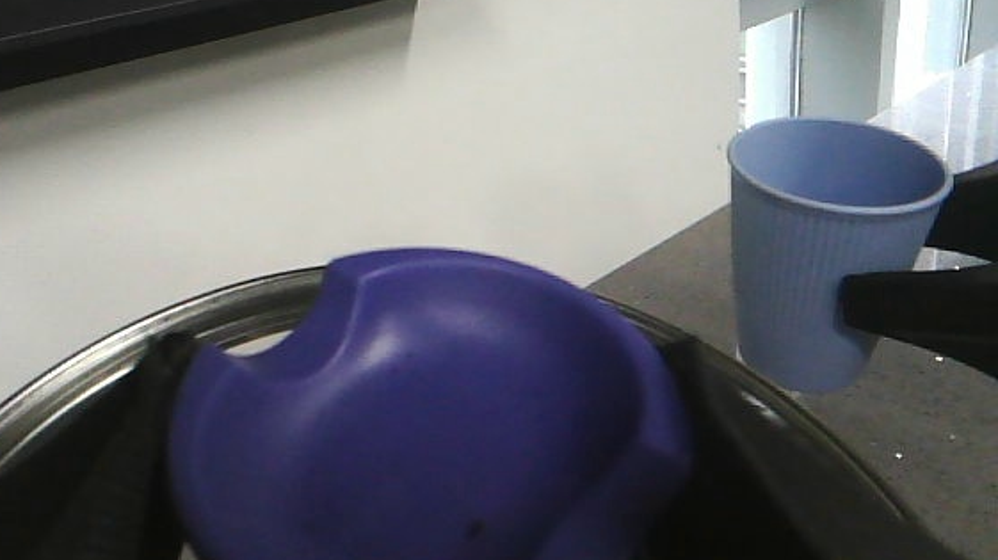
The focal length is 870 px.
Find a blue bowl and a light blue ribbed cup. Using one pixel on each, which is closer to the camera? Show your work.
Blue bowl: at (461, 440), depth ≈ 9.6 cm
Light blue ribbed cup: at (849, 176), depth ≈ 38.6 cm
Depths: 9.6 < 38.6
Closer: blue bowl
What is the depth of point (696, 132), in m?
0.83
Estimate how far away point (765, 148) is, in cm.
38.9
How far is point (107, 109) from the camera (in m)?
0.46
